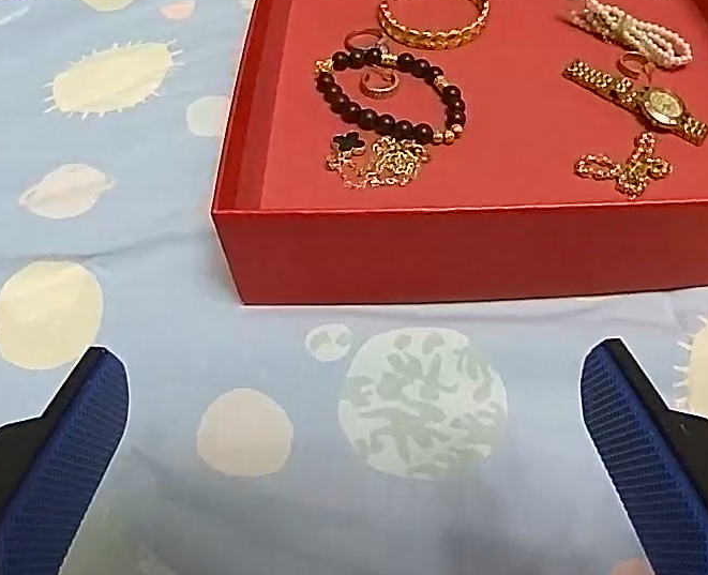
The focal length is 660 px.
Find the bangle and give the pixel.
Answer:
[435, 14]

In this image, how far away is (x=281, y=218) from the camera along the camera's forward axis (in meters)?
0.188

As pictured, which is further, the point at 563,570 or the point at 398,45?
the point at 398,45

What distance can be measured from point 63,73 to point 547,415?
27.6 centimetres

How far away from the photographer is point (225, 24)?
1.059ft

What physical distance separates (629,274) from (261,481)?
13.6cm

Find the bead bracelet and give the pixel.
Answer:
(392,96)

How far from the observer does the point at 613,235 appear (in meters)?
0.192

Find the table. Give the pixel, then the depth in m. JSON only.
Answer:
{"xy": [140, 341], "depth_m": 0.220}

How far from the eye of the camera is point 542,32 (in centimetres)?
31.1

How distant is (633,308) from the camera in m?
0.217

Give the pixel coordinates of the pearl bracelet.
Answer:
(628, 27)

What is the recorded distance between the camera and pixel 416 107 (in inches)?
11.07

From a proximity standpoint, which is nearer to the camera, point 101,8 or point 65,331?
point 65,331

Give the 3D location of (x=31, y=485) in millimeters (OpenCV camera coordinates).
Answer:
(-43, 28, 81)

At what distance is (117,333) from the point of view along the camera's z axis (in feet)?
0.725

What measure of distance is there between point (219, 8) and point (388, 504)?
27.1cm

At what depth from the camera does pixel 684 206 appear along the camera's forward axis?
0.597 ft

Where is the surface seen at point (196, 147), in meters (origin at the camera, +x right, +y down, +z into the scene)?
(-0.067, -0.058, 0.270)

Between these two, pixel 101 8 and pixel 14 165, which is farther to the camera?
pixel 101 8

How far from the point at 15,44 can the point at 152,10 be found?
82 mm

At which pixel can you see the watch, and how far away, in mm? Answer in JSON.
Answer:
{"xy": [649, 102], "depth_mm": 265}

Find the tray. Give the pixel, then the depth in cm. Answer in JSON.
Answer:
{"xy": [553, 250], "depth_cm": 19.9}
